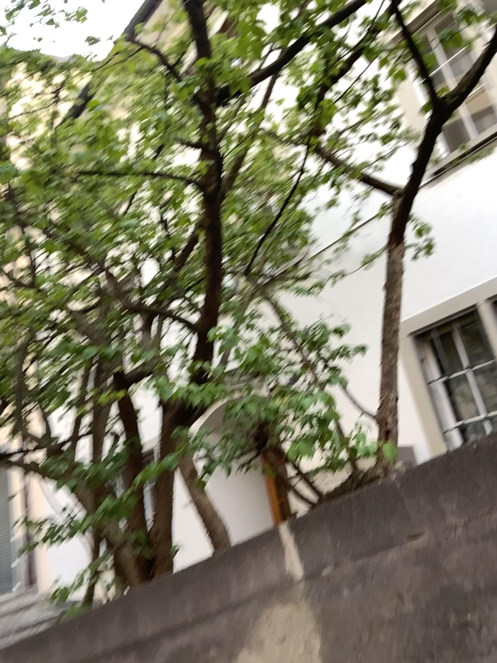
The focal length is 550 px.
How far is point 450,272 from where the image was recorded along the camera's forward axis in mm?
4570

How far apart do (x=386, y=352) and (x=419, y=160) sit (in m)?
0.67

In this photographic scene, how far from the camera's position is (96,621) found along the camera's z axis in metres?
1.84

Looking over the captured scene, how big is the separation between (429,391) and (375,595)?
373 centimetres

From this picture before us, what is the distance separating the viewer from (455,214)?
459 centimetres

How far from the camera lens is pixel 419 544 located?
126 cm

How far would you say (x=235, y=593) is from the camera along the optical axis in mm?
1517

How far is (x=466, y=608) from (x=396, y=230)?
131 centimetres

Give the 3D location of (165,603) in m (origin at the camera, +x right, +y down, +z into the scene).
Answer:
(-0.25, 0.82, 1.66)

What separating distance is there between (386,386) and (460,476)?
69 centimetres

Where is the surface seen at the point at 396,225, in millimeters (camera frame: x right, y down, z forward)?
(538, -383, 2035)

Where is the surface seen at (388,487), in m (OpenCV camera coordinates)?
(0.33, 0.37, 1.32)

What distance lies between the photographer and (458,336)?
4586 millimetres

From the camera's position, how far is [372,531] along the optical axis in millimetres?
1326

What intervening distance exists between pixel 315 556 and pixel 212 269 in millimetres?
1086

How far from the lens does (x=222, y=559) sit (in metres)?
1.56

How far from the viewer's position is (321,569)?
1383 mm
